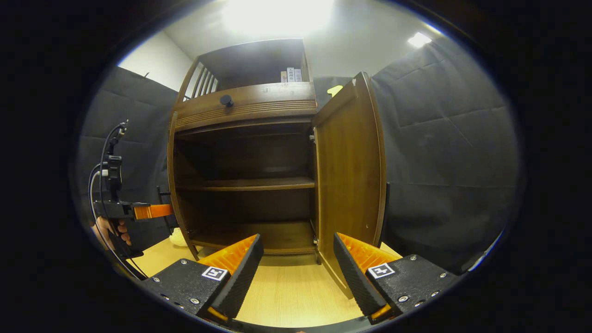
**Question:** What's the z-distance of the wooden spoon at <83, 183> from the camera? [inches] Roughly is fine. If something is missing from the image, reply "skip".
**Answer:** skip

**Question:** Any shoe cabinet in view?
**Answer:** Yes.

